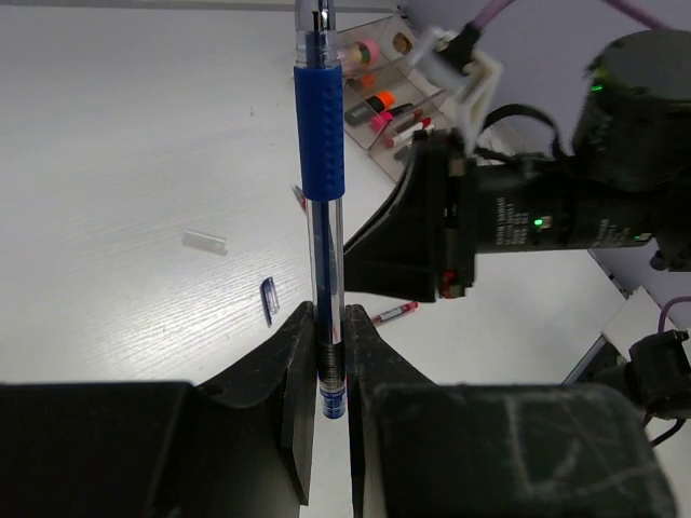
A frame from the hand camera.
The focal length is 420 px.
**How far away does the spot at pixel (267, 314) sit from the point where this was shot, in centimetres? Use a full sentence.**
The spot at pixel (267, 314) has a depth from the camera of 41.3 centimetres.

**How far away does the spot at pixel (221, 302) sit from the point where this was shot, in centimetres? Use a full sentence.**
The spot at pixel (221, 302) has a depth from the camera of 39.9 centimetres.

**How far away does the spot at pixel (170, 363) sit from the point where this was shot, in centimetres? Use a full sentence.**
The spot at pixel (170, 363) has a depth from the camera of 35.4 centimetres.

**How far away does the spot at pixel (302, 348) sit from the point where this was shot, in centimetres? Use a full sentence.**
The spot at pixel (302, 348) has a depth from the camera of 10.0 centimetres.

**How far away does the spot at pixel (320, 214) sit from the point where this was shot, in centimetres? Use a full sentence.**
The spot at pixel (320, 214) has a depth from the camera of 10.3 centimetres.

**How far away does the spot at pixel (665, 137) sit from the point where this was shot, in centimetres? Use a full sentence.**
The spot at pixel (665, 137) has a depth from the camera of 18.4 centimetres.

